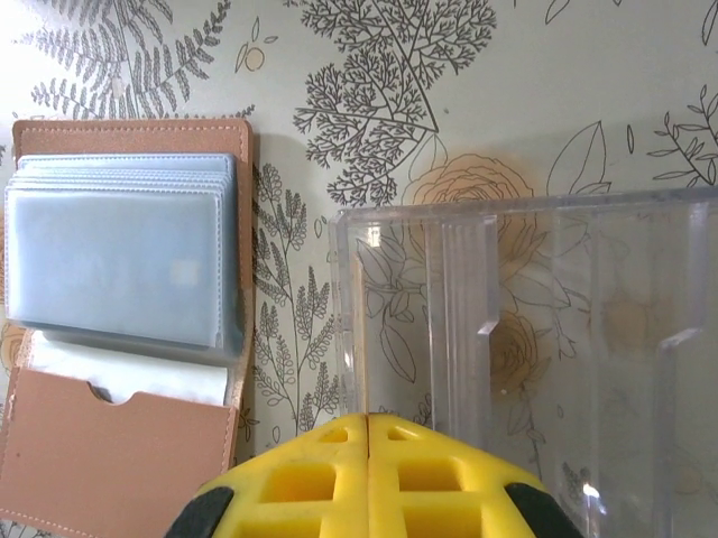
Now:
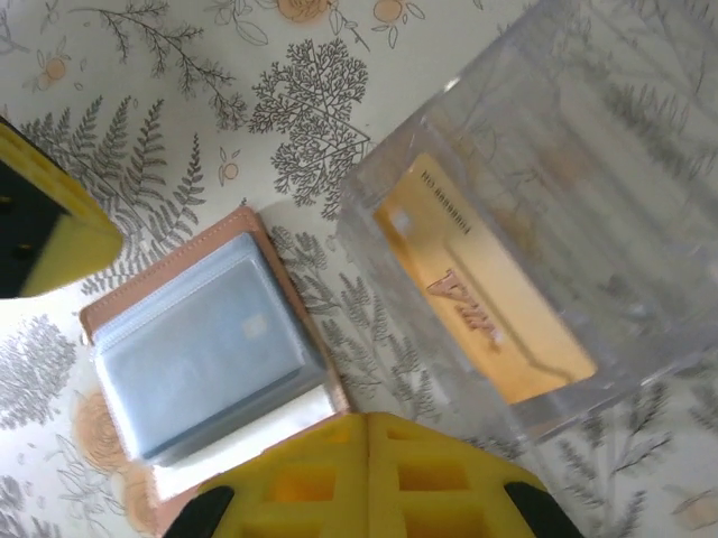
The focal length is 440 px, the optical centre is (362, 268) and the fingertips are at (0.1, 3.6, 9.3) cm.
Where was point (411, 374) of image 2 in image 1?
[321, 412]
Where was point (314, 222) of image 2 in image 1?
[315, 190]
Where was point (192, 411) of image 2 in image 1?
[83, 314]
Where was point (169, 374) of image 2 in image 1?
[77, 262]
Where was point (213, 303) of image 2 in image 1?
[154, 217]
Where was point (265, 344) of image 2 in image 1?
[186, 299]
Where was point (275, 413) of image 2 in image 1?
[167, 363]
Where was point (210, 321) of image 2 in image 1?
[142, 234]
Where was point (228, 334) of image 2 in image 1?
[153, 262]
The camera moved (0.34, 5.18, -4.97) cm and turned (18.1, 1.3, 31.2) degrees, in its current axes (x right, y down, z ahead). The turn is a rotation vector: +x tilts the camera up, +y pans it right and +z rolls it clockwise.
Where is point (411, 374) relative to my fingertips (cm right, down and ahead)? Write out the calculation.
Same point in image 1: (321, 412)
Lens distortion: small
Without the rotation = (321, 412) rotated by (-18.1, -1.3, -31.2) degrees = (440, 586)
Shift in y = 586 - 374 = 212 px
Pixels from centre = 586 - 268 = 318 px
Depth = (focal length * move down - pixels from centre * move ahead) / shift = (440 * 5.18 - 318 * (-4.97)) / 212 = (2279.2 - (-1580.46)) / 212 = 3859.66 / 212 = 18.2 cm
Right of the camera = (x - centre x) * depth / focal length = (411 - 362) * 18.2 / 440 = 2.0 cm
Down from the camera = (y - centre y) * depth / focal length = (374 - 268) * 18.2 / 440 = 4.4 cm
From the fingertips = (right, down, depth) - fingertips = (2.0, 4.4, 18.2) - (0.1, 3.6, 9.3) = (1.9, 0.8, 8.9) cm
Between the fingers? no
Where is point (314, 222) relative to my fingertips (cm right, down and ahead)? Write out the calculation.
Same point in image 1: (315, 190)
Lens distortion: small
Without the rotation = (315, 190) rotated by (-18.1, -1.3, -31.2) degrees = (309, 362)
Shift in y = 362 - 222 = 140 px
Pixels from centre = 362 - 268 = 94 px
Depth = (focal length * move down - pixels from centre * move ahead) / shift = (440 * 5.18 - 94 * (-4.97)) / 140 = (2279.2 - (-467.18)) / 140 = 2746.38 / 140 = 19.6 cm
Right of the camera = (x - centre x) * depth / focal length = (314 - 362) * 19.6 / 440 = -2.1 cm
Down from the camera = (y - centre y) * depth / focal length = (222 - 268) * 19.6 / 440 = -2.0 cm
From the fingertips = (right, down, depth) - fingertips = (-2.1, -2.0, 19.6) - (0.1, 3.6, 9.3) = (-2.2, -5.6, 10.3) cm
Between the fingers? no
